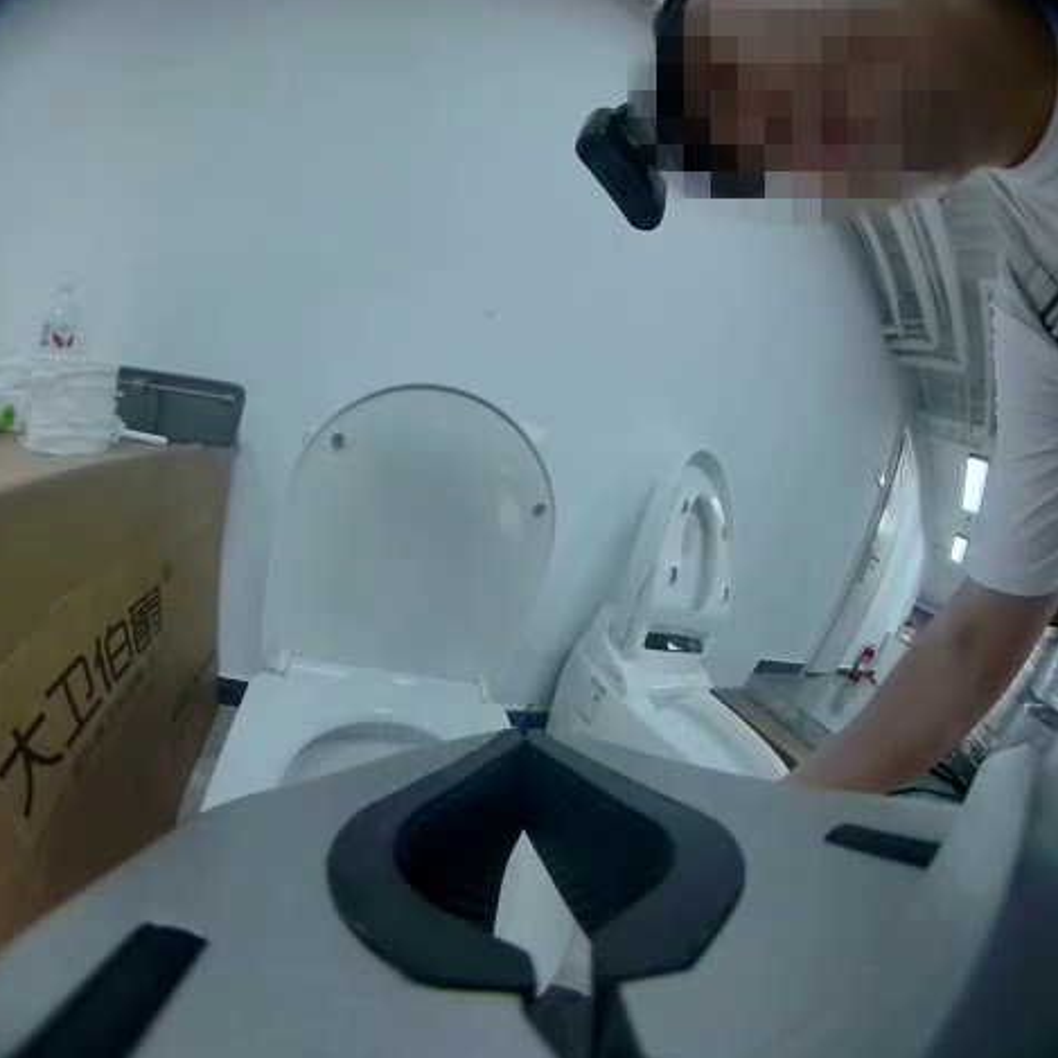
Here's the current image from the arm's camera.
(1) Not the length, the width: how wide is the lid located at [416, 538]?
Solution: approx. 35.7 centimetres
